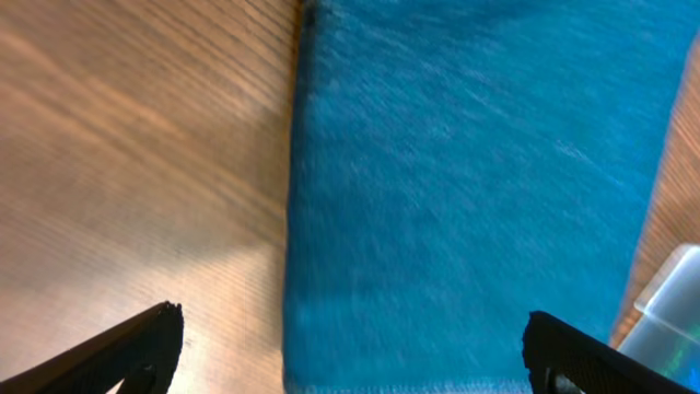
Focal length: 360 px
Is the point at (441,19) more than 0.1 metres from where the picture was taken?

Yes.

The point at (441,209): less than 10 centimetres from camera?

No.

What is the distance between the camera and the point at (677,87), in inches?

That's 7 inches.

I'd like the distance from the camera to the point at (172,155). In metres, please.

The camera is 0.18 metres from the point at (172,155).

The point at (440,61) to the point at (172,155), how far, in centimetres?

approx 14 centimetres

